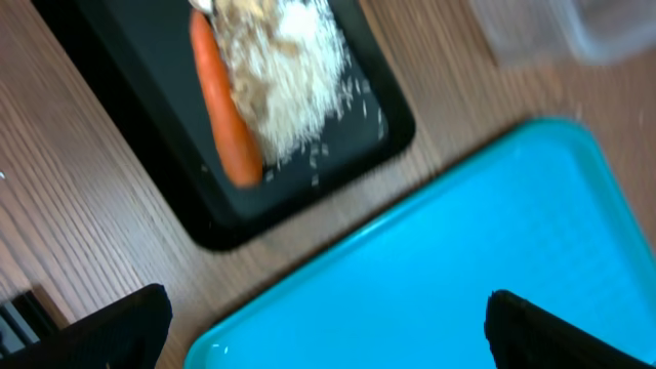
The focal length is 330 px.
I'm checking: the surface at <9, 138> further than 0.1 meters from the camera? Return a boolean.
True

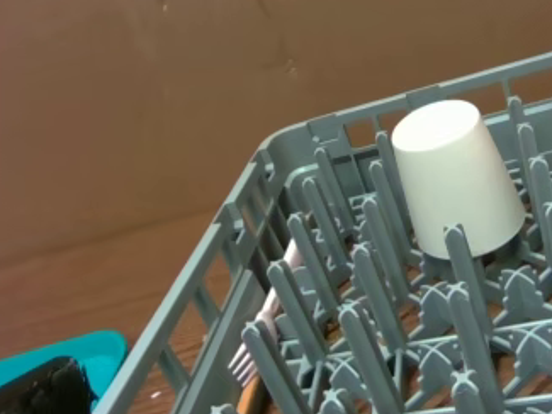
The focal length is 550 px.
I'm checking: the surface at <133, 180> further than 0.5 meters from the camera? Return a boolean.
True

